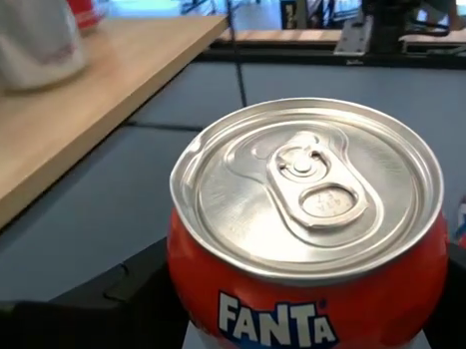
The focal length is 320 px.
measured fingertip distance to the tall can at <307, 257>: 0.053 m
